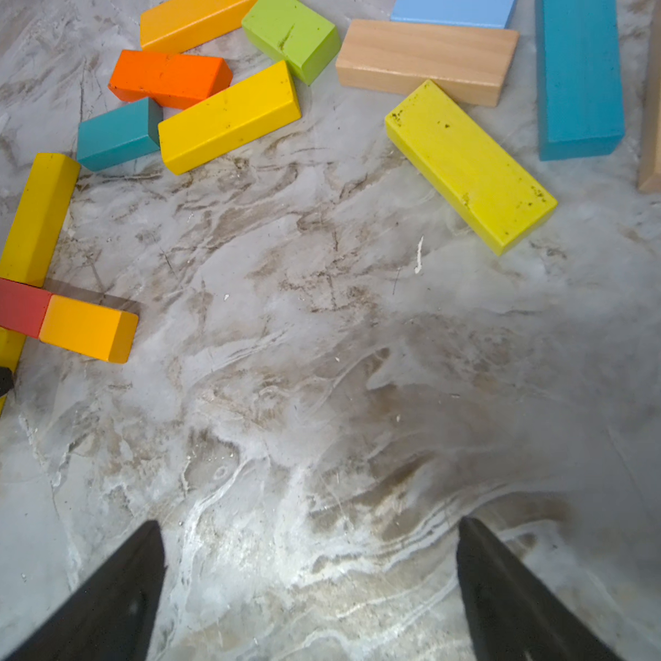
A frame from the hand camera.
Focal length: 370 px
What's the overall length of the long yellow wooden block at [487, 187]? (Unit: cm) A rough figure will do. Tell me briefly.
It measures roughly 9 cm.
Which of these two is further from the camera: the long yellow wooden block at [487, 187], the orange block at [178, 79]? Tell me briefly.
The orange block, it's more distant.
